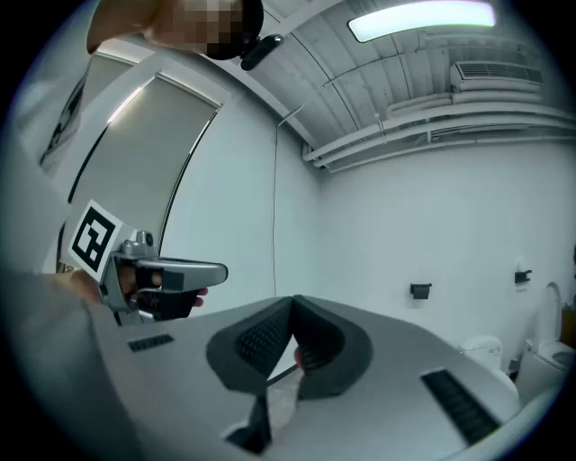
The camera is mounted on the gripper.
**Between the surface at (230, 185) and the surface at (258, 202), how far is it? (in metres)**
0.25 m.

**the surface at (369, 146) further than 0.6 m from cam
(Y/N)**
Y.

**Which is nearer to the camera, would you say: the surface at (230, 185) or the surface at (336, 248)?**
The surface at (230, 185).

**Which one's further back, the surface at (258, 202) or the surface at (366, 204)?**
The surface at (366, 204).

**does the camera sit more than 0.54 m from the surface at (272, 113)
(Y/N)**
Y.

